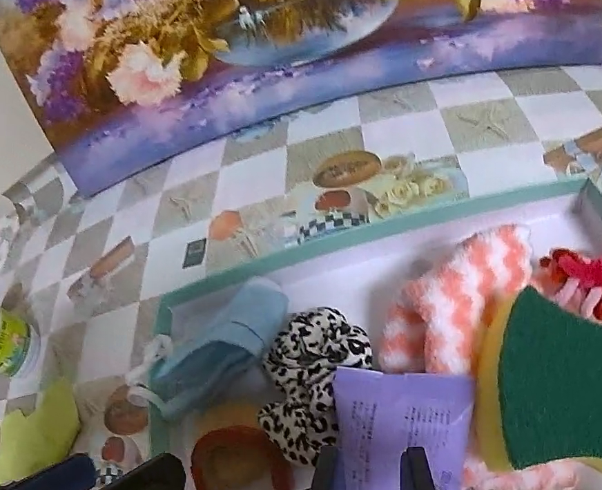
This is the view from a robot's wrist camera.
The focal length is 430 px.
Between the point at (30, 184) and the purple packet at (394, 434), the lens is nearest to the purple packet at (394, 434).
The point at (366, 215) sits 29.5 cm from the camera.
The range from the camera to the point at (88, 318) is 35.6 cm.
